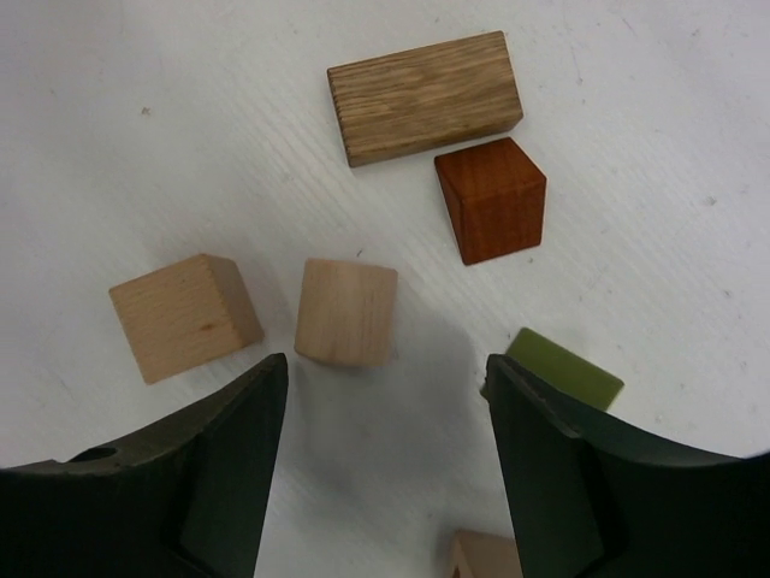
Q: From this vantage point, how far off is the flat olive-green wooden block located at [563, 371]? Answer in a sentence.
A: In camera coordinates, the flat olive-green wooden block located at [563, 371] has a depth of 15 cm.
Q: Measure the width of the pale tan wooden cube located at [347, 311] from the image. Answer in a sentence.
A: The span of the pale tan wooden cube located at [347, 311] from edge to edge is 3 cm.
Q: Camera-to-pale tan wooden cube located at [347, 311] range? Answer in a sentence.
A: The photo places the pale tan wooden cube located at [347, 311] at a depth of 14 cm.
Q: is the dark red wooden cube located at [491, 199] thinner than 2.1 cm across
A: No
Q: distance camera the brown-grained oblong wooden block located at [426, 96]
Answer in a sentence.
A: The brown-grained oblong wooden block located at [426, 96] appears at a camera distance of 14 cm.
Q: Any idea how far the brown-grained oblong wooden block located at [426, 96] is from the pale tan wooden cube located at [347, 311]? Answer in a sentence.
A: A straight line from the brown-grained oblong wooden block located at [426, 96] to the pale tan wooden cube located at [347, 311] would be 7 cm long.
